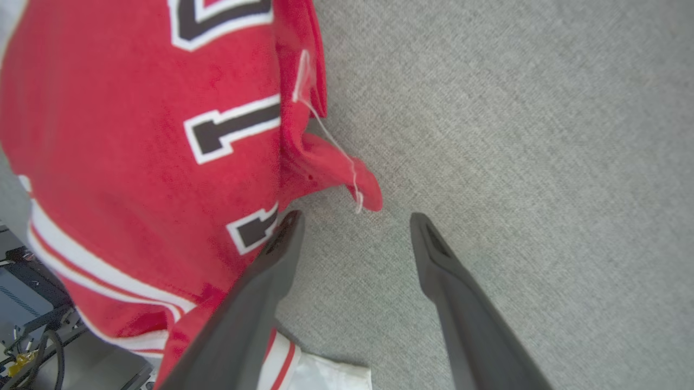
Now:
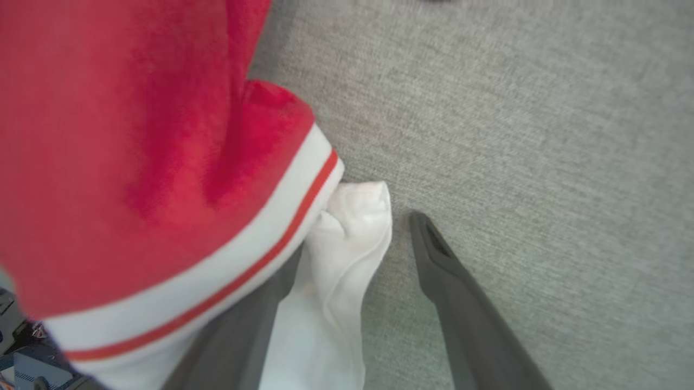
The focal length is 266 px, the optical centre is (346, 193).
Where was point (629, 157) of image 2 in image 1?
out of view
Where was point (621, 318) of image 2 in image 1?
out of view
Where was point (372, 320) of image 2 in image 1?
out of view
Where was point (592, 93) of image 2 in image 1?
out of view
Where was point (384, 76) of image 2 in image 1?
[427, 358]
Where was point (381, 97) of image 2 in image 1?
[420, 367]
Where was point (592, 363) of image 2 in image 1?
out of view
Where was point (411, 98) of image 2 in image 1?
[435, 374]
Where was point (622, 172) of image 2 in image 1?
out of view
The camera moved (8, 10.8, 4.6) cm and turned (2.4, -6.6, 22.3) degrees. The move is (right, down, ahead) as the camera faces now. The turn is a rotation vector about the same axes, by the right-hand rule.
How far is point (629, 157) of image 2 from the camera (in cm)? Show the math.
In image 1: out of view, so can't triangulate
Estimated depth ≈ 8.4 cm
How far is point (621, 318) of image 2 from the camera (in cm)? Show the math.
In image 1: out of view, so can't triangulate
Estimated depth ≈ 9.6 cm
